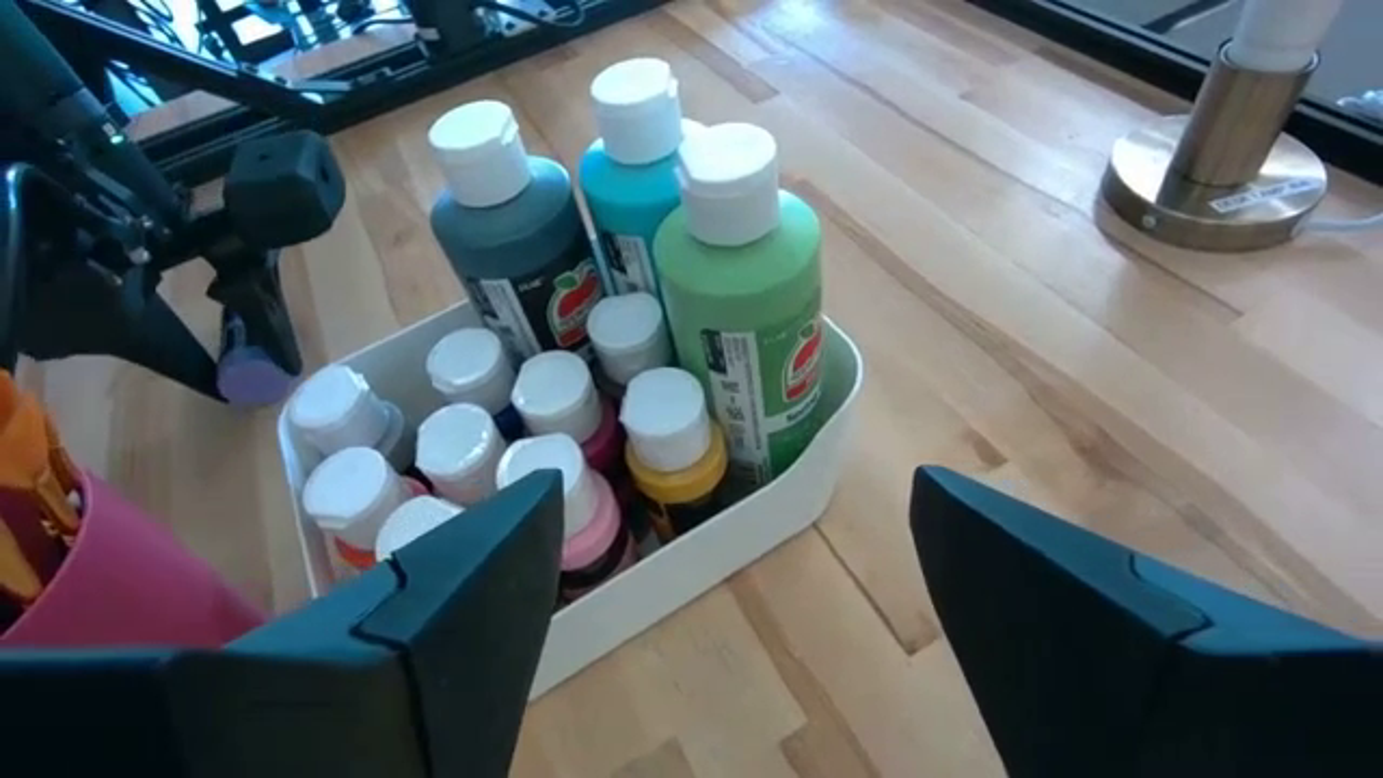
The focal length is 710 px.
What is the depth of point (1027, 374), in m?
0.33
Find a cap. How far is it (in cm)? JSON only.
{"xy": [472, 137], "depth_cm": 21.4}
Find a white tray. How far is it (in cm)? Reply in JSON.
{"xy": [664, 582], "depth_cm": 25.6}
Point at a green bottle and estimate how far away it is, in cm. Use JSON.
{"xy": [737, 240], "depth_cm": 19.4}
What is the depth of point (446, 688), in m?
0.06
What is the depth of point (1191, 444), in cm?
29.4
